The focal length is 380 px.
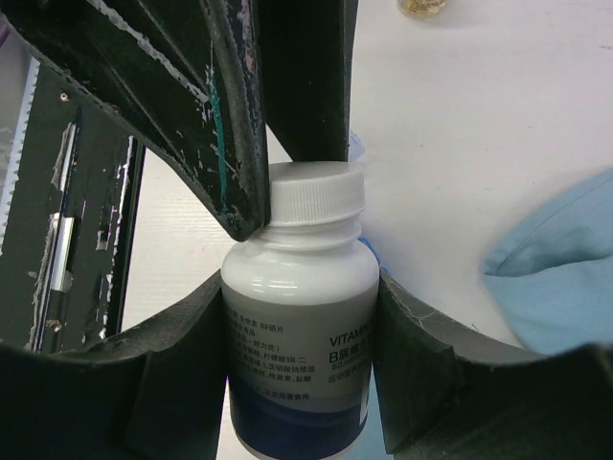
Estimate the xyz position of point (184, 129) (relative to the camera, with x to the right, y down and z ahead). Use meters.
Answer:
(-0.030, -0.025, 0.093)

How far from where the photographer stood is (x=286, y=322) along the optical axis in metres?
0.10

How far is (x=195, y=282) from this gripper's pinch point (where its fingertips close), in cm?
21.0

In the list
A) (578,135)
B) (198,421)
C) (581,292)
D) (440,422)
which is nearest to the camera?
(440,422)

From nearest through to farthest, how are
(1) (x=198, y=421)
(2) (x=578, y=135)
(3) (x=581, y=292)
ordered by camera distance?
(1) (x=198, y=421) → (3) (x=581, y=292) → (2) (x=578, y=135)

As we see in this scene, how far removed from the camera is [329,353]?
10.3cm

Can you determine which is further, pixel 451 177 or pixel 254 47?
pixel 451 177

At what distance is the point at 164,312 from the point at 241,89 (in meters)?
0.06

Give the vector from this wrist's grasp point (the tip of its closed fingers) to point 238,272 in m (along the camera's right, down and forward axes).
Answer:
(-0.017, -0.005, -0.044)

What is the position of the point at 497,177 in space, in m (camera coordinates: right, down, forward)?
(0.171, -0.048, 0.333)

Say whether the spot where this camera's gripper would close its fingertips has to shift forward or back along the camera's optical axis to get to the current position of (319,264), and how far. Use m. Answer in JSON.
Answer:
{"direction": "back", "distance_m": 0.049}

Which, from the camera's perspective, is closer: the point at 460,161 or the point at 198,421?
the point at 198,421

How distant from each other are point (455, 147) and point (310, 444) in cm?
30.3

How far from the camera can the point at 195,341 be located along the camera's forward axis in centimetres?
9.0

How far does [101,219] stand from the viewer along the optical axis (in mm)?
354

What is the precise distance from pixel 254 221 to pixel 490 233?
0.28m

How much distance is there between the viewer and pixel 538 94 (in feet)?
1.14

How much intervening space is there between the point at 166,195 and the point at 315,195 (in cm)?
29.4

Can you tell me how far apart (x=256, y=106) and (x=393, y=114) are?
11.75 inches

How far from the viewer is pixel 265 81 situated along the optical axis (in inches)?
4.71

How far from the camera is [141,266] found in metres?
0.34

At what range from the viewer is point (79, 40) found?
0.09 meters

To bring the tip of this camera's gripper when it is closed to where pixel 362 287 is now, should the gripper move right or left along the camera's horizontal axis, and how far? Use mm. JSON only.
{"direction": "right", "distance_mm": 17}

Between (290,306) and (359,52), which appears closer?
(290,306)

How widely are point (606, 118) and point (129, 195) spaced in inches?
17.68

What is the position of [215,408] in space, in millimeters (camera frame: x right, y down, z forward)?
(-27, 52, 109)

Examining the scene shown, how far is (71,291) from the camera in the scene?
1.115 feet
